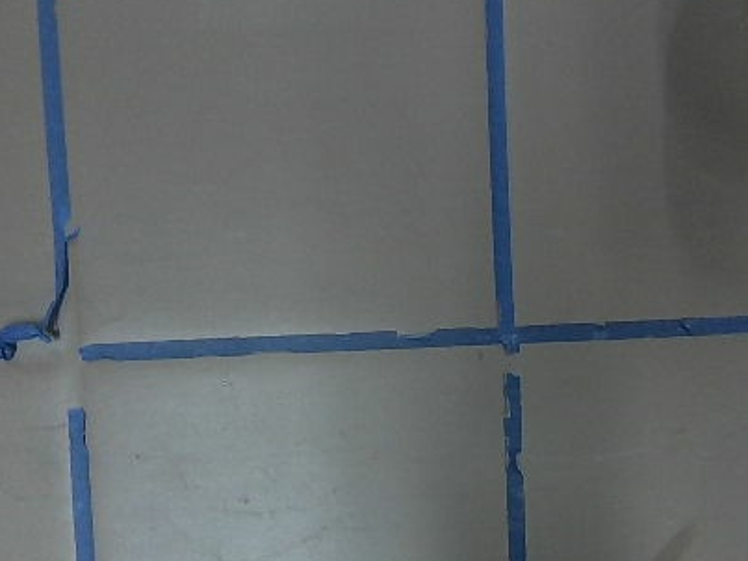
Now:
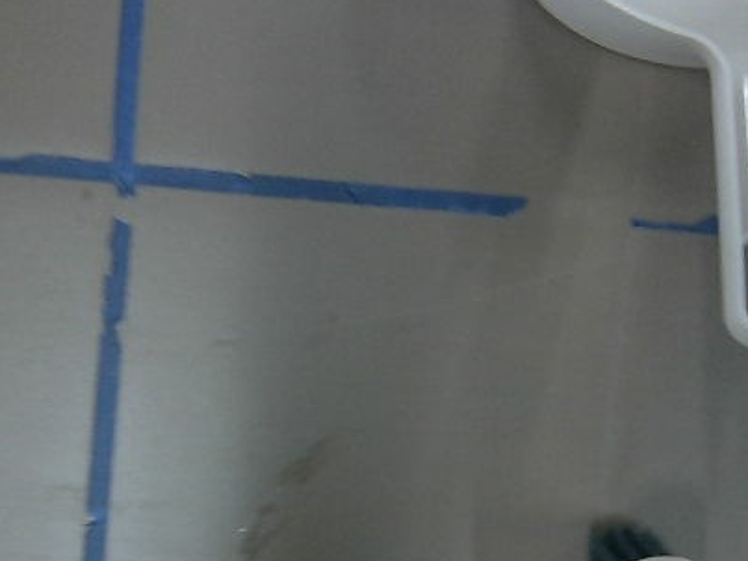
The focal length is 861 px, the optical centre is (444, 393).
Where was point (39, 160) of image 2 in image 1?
[448, 338]
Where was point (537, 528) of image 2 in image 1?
out of view
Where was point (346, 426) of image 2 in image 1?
[701, 514]
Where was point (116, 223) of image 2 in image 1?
[507, 376]
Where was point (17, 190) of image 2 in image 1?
[434, 363]
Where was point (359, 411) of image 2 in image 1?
[710, 500]
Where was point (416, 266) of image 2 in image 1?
[743, 379]
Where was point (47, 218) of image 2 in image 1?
[458, 381]
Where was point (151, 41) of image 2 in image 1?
[521, 233]
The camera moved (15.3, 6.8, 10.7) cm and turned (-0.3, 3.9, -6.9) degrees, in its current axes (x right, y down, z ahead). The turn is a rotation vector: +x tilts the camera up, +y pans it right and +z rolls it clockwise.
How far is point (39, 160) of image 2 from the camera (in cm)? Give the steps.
Match in image 1: (448, 338)
Lens distortion: small
Without the rotation = (448, 338) rotated by (0.3, -3.9, 6.9) degrees = (396, 331)
Disparity in x = 396 − 39 = 357 px
Pixels from centre = 396 − 444 = -48 px
Depth = (focal length × move right − pixels from centre × move ahead) ÷ disparity = (861 × 15.3 − (-48) × 10.7) ÷ 357 = (13173.3 − (-513.6)) ÷ 357 = 13686.9 ÷ 357 = 38.3 cm
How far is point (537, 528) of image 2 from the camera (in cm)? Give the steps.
Match in image 1: out of view, so can't triangulate
Depth ≈ 41.8 cm
